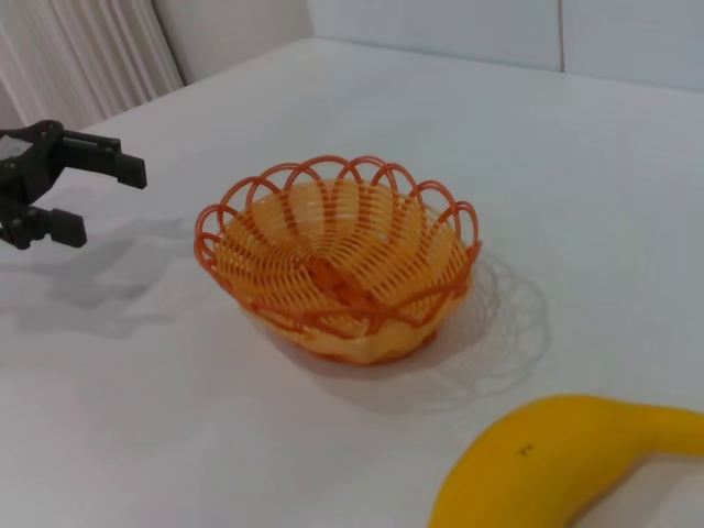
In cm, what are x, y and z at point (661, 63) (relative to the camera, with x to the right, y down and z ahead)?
(22.9, -15.4, 51.0)

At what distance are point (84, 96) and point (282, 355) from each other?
1376mm

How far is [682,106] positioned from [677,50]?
0.203 feet

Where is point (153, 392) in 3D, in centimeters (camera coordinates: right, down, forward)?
(-10.1, 6.2, 32.8)

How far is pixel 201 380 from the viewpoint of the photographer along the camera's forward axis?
328mm

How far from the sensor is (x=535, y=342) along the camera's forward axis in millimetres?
310

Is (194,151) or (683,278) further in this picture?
(194,151)

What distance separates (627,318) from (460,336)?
0.251ft

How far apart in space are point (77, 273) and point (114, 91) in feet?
3.989

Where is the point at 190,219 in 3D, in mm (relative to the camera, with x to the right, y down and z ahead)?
(-122, -33, 484)

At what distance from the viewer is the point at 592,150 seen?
0.437 meters

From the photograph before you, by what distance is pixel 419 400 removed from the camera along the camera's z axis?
0.295 m

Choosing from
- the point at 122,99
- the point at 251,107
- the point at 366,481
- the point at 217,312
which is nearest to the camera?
the point at 366,481

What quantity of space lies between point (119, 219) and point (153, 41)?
3.812 ft

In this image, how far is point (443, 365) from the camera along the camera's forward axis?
311mm

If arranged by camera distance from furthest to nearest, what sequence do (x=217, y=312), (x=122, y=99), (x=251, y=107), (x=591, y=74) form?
(x=122, y=99) > (x=251, y=107) > (x=591, y=74) > (x=217, y=312)

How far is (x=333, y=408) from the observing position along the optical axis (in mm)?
300

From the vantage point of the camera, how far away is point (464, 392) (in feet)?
0.965

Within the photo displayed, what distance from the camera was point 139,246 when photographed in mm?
466

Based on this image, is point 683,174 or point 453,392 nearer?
point 453,392

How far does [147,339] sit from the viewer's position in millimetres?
369

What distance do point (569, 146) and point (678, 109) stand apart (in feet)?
0.288

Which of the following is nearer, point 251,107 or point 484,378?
point 484,378
